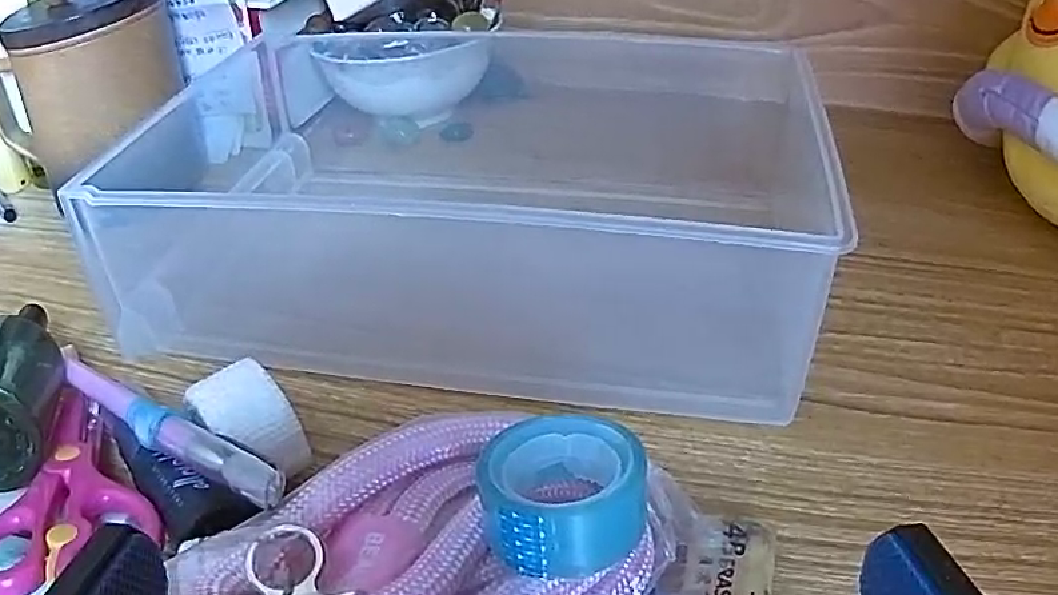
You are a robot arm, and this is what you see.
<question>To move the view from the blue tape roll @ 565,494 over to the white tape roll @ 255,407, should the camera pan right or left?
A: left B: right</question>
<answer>A: left</answer>
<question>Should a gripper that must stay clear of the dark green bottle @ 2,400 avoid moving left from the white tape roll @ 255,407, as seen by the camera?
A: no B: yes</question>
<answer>B: yes</answer>
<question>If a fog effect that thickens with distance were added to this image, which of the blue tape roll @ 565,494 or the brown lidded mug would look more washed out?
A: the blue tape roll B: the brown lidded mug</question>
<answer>B: the brown lidded mug</answer>
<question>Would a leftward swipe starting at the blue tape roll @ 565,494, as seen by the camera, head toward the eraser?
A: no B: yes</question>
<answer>A: no</answer>
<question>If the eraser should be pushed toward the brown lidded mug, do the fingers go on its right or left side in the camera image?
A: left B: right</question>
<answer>B: right</answer>
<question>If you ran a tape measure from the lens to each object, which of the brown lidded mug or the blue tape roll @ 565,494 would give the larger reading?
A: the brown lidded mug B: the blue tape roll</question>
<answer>A: the brown lidded mug</answer>
